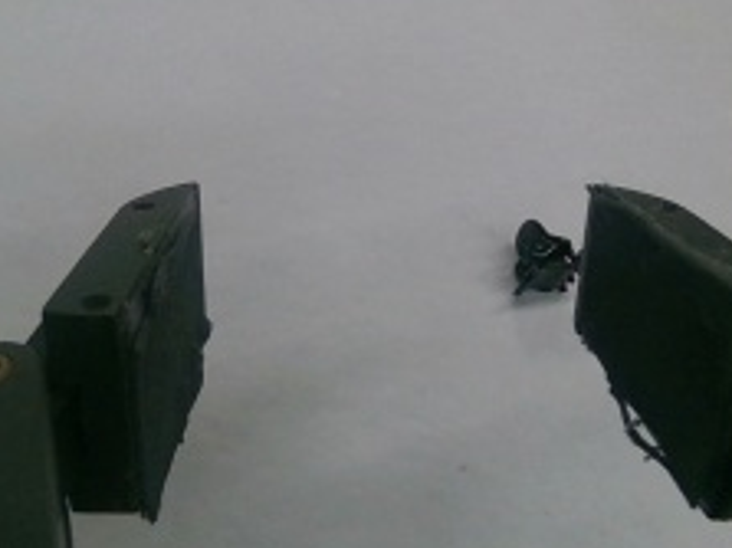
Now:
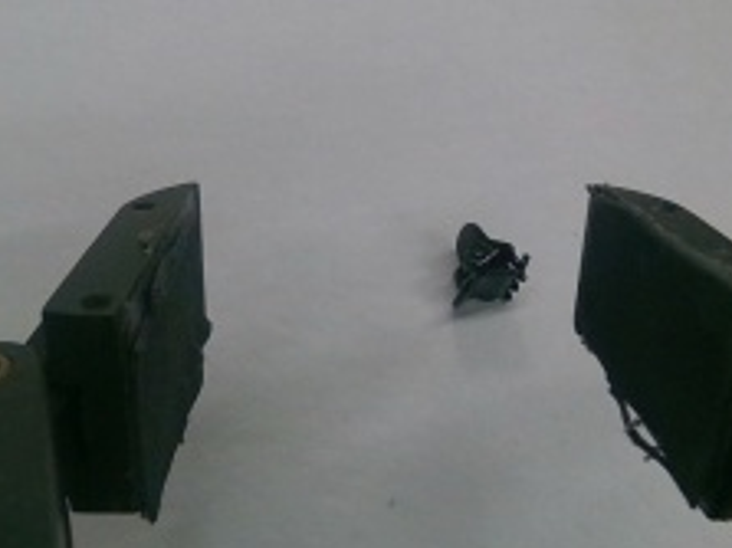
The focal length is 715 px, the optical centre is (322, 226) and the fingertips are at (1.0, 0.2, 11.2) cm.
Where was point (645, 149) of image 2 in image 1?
[675, 158]
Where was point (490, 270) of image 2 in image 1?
[549, 263]
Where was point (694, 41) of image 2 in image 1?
[724, 59]
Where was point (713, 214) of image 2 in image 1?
out of view
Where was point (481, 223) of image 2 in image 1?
[539, 220]
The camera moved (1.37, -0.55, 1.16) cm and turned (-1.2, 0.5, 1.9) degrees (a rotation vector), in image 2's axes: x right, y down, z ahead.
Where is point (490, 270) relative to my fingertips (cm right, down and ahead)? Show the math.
Same point in image 1: (549, 263)
Lens distortion: small
Without the rotation = (549, 263) rotated by (1.2, -0.5, -1.9) degrees = (543, 241)
Shift in x = 543 − 490 = 53 px
Pixels from centre = 543 − 322 = 221 px
Depth = (focal length × move right − pixels from centre × move ahead) / shift = (715 × 1.37 − 221 × 1.16) / 53 = (979.55 − 256.36) / 53 = 723.19 / 53 = 13.6 cm
Right of the camera = (x − centre x) × depth / focal length = (490 − 322) × 13.6 / 715 = 3.2 cm
Down from the camera = (y − centre y) × depth / focal length = (270 − 226) × 13.6 / 715 = 0.8 cm
Offset = (right, down, depth) − fingertips = (3.2, 0.8, 13.6) − (1.0, 0.2, 11.2) = (2.2, 0.6, 2.4) cm
Is that point where the fingertips would close? no
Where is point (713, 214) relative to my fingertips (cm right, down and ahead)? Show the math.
Same point in image 1: out of view, so can't triangulate
Depth ≈ 16.5 cm
Right of the camera = (x − centre x) × depth / focal length = (713 − 322) × 16.5 / 715 = 9.0 cm
Down from the camera = (y − centre y) × depth / focal length = (214 − 226) × 16.5 / 715 = -0.3 cm
Offset = (right, down, depth) − fingertips = (9.0, -0.3, 16.5) − (1.0, 0.2, 11.2) = (8.0, -0.5, 5.3) cm
Is that point where the fingertips would close? no
